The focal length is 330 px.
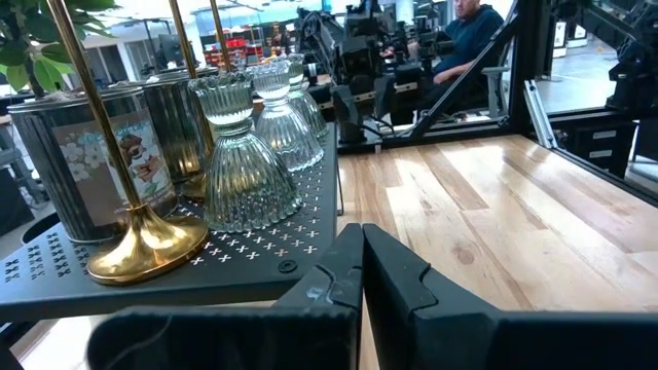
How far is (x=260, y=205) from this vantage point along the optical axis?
21.7 centimetres

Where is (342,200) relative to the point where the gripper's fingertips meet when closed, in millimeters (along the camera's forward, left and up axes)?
(409, -7, -1)

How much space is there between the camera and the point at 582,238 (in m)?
0.369

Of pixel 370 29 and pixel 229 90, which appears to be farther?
pixel 370 29

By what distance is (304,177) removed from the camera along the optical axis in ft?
0.888

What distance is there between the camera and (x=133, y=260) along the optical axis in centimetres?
18.5

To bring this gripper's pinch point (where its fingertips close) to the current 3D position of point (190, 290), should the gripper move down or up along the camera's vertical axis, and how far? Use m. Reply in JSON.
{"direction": "down", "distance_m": 0.033}

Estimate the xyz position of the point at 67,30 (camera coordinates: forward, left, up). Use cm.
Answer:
(16.8, 13.5, 8.0)

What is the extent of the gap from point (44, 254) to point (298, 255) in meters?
0.170

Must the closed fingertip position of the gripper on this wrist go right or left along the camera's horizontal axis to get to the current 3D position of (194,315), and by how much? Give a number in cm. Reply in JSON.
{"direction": "left", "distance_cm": 2.5}

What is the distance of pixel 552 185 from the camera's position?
0.485 m

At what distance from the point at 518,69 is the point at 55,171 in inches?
31.92

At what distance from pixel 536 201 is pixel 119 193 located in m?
0.477

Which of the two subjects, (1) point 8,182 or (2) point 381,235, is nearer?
(2) point 381,235

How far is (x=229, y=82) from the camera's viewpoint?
0.208 metres

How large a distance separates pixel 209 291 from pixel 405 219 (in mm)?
322

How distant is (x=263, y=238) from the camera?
0.196m

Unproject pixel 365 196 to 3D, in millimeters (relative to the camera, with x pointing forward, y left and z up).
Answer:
(518, -52, -13)

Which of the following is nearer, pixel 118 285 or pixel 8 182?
pixel 118 285

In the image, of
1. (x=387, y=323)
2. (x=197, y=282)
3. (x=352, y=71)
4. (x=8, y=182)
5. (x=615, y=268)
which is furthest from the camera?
(x=8, y=182)

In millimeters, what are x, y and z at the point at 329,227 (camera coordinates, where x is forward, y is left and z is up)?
(200, 1, -24)

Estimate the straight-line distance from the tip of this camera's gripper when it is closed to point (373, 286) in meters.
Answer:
0.025

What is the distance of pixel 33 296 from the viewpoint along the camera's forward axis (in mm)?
177

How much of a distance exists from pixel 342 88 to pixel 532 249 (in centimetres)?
34.4

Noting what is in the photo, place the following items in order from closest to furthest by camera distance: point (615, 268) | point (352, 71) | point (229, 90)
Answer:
point (229, 90)
point (615, 268)
point (352, 71)

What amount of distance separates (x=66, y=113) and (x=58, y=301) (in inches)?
4.04

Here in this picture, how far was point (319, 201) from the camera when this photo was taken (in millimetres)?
230
